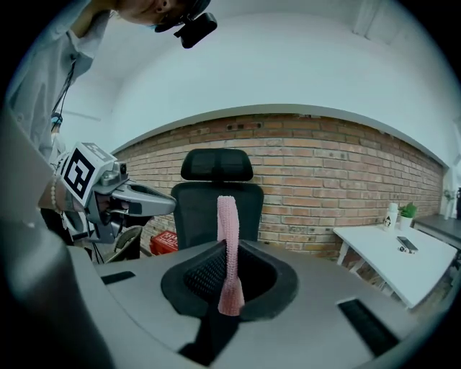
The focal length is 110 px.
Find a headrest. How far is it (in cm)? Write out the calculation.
Pixel: (204, 164)
Edges: (183, 164), (251, 164)
Span in the image = 251 - 183 = 68 px
Real span ≈ 34.9 cm
Distance from the camera = focal length * real span / span in the image = 110 * 34.9 / 68 = 56.5 cm
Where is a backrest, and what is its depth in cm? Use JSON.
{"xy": [196, 212], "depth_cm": 59.6}
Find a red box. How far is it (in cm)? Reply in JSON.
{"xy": [162, 243], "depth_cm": 72.2}
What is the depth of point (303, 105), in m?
0.471
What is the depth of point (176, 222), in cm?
56.9
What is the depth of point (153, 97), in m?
0.740
